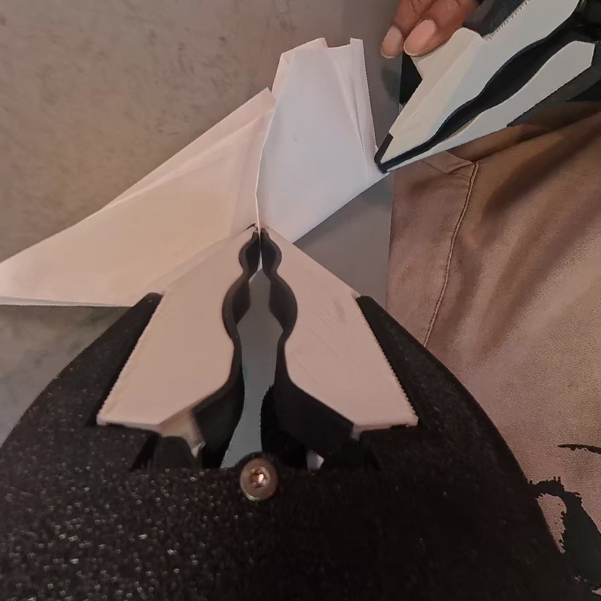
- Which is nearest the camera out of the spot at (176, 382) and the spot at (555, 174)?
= spot at (176, 382)
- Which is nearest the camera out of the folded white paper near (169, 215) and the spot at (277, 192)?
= folded white paper near (169, 215)
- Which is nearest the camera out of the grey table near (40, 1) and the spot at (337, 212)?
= grey table near (40, 1)
